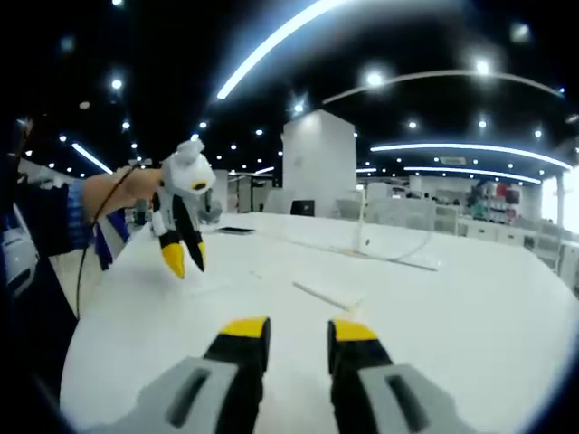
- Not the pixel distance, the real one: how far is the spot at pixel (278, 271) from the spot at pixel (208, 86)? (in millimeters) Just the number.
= 3221
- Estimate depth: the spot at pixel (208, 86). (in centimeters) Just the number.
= 212.0
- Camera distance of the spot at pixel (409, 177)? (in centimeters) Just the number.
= 478.1
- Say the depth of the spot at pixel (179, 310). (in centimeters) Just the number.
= 19.1
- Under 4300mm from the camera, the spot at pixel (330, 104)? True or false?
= true
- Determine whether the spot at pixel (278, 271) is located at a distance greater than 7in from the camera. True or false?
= true
